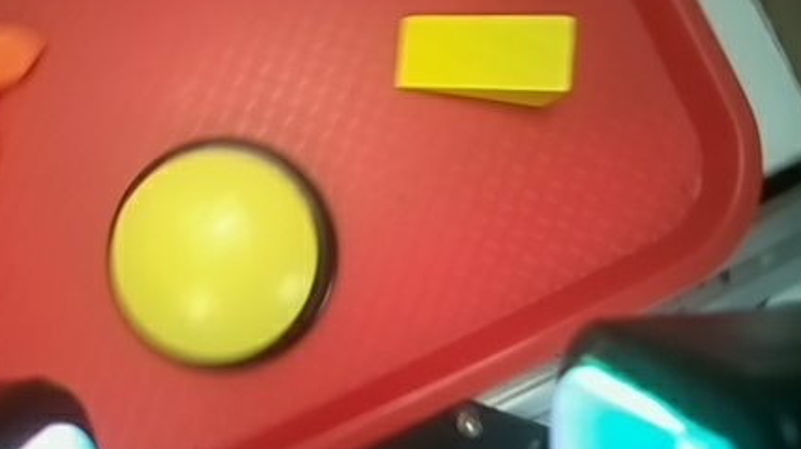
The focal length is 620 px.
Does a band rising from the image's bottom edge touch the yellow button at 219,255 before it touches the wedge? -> yes
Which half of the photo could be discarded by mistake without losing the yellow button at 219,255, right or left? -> right
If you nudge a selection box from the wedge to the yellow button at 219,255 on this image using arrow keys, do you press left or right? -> left
